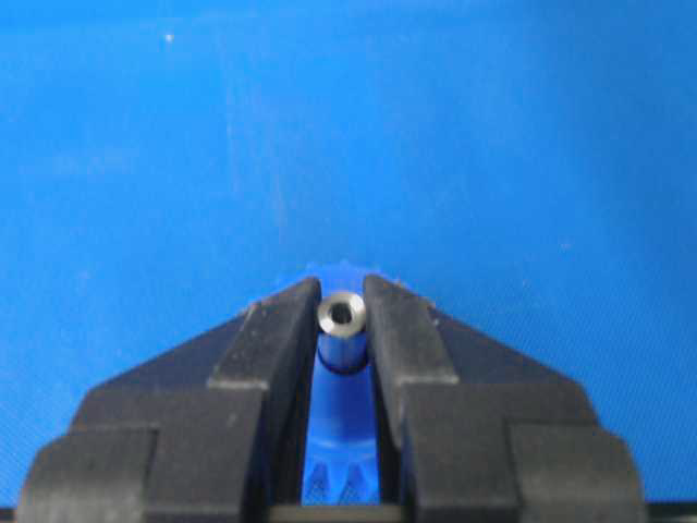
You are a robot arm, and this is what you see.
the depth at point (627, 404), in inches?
8.7in
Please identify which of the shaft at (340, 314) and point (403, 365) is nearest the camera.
Point (403, 365)
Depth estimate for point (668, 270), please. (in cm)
24.4cm
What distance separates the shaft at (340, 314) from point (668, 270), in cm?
14.8cm
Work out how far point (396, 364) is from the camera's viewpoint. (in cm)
10.2cm
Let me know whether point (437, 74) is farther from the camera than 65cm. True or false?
False
